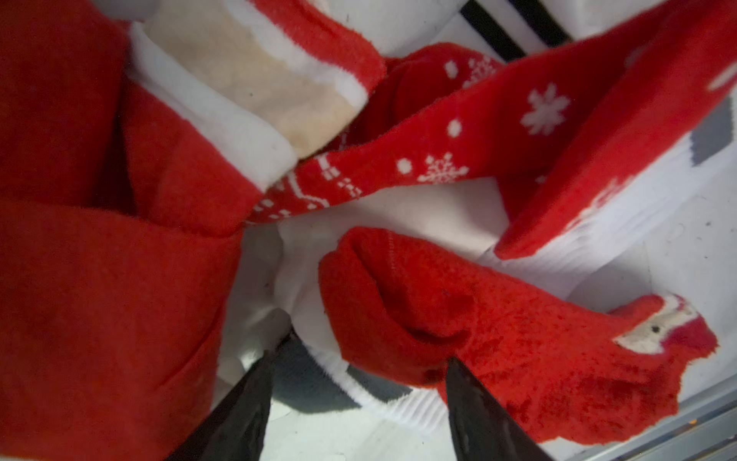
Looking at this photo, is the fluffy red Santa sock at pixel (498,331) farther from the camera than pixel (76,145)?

yes

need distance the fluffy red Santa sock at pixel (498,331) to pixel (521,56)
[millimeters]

Best guess: 101 mm.

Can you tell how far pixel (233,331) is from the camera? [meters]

Somewhere near 0.125 m.

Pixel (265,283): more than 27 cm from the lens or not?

no

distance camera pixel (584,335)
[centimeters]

Its depth is about 11.3 cm.

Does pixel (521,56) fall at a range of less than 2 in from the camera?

no

